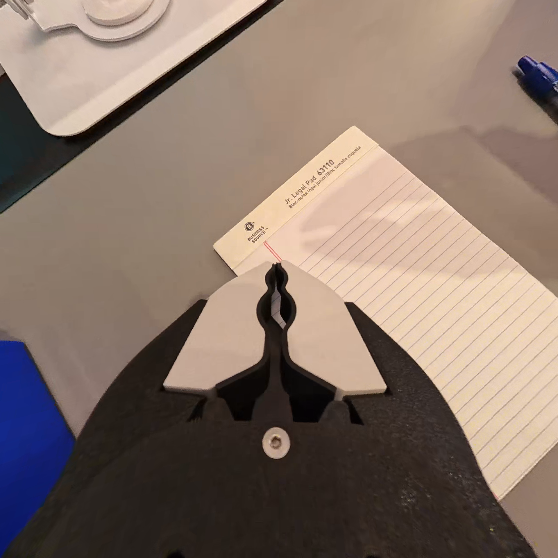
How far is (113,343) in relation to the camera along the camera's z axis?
0.153m

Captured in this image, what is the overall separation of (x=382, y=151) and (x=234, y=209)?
10.8 centimetres

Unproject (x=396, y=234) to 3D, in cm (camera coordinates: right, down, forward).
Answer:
(7.4, -2.8, 14.8)

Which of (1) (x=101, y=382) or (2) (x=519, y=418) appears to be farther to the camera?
(1) (x=101, y=382)

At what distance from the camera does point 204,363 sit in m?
0.070

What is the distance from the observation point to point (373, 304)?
0.142 m

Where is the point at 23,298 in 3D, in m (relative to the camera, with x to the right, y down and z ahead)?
(-0.179, 0.014, 0.164)

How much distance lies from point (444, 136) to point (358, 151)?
57 mm

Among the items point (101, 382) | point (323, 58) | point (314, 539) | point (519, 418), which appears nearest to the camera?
point (314, 539)

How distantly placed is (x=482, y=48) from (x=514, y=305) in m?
0.181

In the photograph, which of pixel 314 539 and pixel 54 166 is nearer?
pixel 314 539

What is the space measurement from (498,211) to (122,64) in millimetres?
295

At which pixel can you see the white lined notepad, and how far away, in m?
(407, 286), 0.142 m

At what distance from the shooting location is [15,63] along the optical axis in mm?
197

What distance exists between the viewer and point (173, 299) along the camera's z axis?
0.155 meters

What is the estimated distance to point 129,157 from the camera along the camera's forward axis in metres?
0.177

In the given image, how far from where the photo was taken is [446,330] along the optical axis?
136 mm

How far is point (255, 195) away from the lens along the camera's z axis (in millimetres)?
162
